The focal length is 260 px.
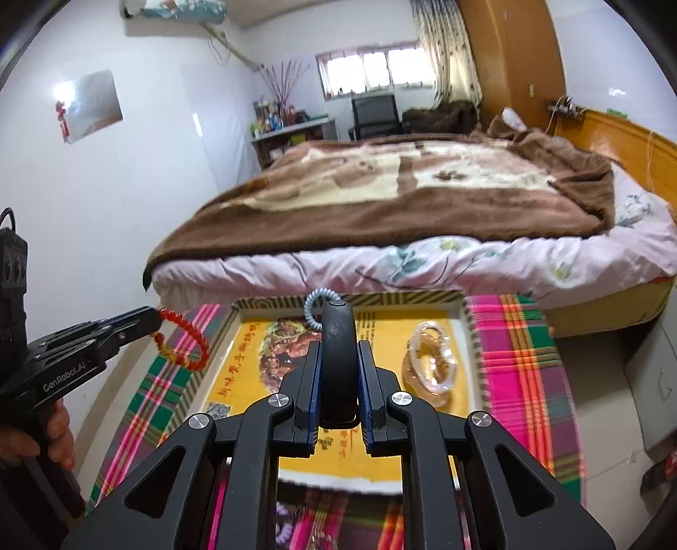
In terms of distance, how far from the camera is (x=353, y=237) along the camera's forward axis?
59.3 cm

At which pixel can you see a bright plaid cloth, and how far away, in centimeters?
[520,351], 24.2 centimeters

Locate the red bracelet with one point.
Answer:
(189, 343)

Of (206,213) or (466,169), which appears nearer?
(206,213)

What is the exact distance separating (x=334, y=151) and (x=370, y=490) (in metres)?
1.691

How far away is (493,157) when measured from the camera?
1.008 metres

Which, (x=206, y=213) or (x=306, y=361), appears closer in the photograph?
(x=306, y=361)

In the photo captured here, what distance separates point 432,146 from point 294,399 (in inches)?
64.28

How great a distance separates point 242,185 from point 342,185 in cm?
40.2

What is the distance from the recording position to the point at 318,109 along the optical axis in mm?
2218

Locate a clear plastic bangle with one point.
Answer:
[431, 358]

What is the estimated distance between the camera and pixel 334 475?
190 millimetres

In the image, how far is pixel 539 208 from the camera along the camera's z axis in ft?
1.894

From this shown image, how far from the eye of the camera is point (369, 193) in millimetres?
807

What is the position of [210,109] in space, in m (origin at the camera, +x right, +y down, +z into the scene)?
(-1.003, -1.392, 1.558)

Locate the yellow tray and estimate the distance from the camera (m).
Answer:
(381,461), 0.193 m

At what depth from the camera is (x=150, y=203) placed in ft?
3.920

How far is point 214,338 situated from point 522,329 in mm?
406

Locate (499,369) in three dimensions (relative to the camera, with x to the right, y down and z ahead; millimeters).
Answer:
(180, 94, 236)

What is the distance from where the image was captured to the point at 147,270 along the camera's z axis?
711 mm

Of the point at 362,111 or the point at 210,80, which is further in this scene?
the point at 362,111
